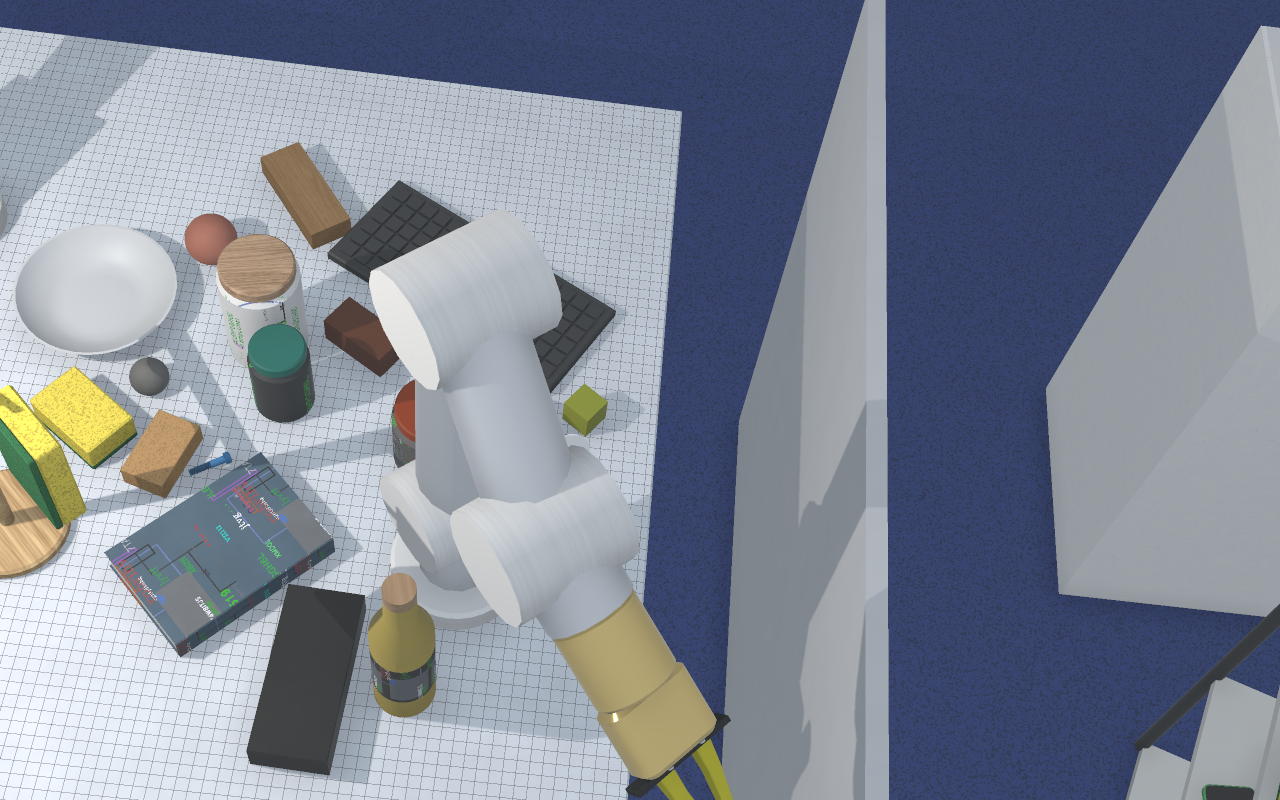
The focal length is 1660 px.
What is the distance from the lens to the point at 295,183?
1.873m

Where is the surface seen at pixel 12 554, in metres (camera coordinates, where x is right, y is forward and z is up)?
(-0.615, 1.624, -0.151)

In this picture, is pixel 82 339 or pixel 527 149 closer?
pixel 82 339

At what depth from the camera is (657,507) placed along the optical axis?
256.3cm

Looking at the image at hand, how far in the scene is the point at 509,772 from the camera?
1575 mm

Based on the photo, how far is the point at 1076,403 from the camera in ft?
8.439

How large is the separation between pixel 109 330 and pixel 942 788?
1.326m

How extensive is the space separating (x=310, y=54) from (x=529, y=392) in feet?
6.244

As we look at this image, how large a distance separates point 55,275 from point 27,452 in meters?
0.590

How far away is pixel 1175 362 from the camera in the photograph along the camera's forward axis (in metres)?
2.174

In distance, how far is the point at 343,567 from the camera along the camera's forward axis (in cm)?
166.7

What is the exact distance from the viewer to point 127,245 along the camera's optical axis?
5.959 ft

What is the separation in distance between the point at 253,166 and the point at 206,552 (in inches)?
20.00

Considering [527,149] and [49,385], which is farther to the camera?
[527,149]

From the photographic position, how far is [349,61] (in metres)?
2.964

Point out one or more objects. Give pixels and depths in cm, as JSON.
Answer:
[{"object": "book", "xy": [220, 553], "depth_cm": 162.8}, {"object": "sponge", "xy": [37, 460], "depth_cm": 125.9}]

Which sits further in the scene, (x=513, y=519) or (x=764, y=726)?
(x=764, y=726)

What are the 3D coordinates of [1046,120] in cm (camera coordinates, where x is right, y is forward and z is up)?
(75.0, 305.8, 51.5)
